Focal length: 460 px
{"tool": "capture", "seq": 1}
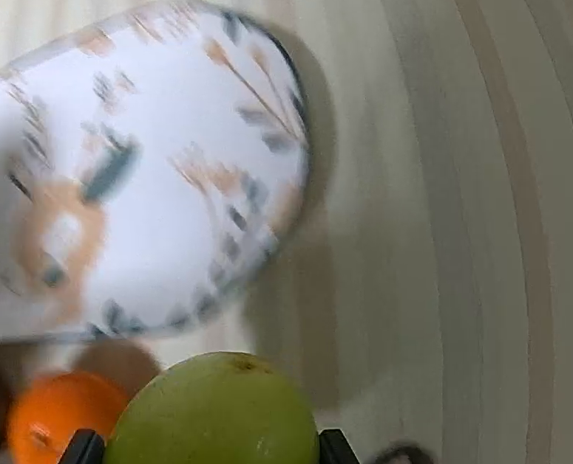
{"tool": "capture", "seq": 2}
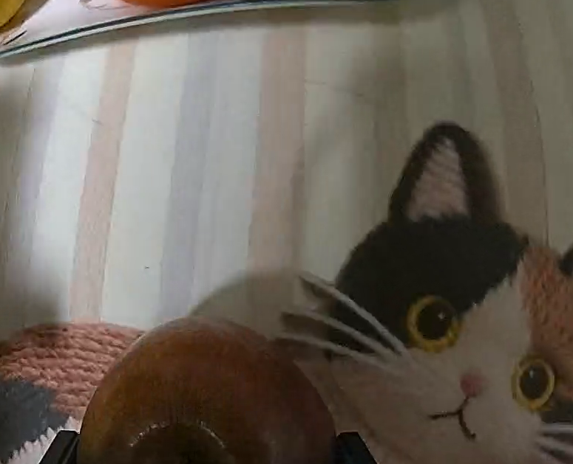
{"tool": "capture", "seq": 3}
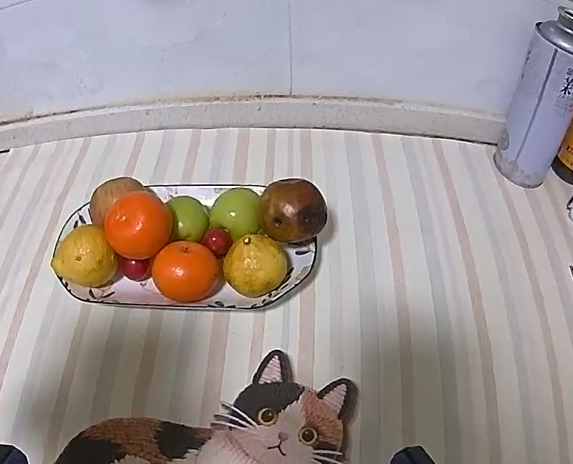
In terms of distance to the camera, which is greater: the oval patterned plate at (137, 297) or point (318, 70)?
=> point (318, 70)
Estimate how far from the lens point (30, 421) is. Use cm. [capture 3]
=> 35.4 cm
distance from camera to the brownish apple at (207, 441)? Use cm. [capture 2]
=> 7.5 cm
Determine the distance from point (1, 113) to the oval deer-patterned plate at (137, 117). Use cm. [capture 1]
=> 9.9 cm
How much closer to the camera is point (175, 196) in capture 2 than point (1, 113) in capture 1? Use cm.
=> 8.6 cm
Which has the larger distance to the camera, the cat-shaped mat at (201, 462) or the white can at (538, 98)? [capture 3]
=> the white can
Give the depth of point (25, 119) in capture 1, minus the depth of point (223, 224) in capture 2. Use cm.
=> 8.9 cm
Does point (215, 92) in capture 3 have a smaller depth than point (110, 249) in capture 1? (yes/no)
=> no
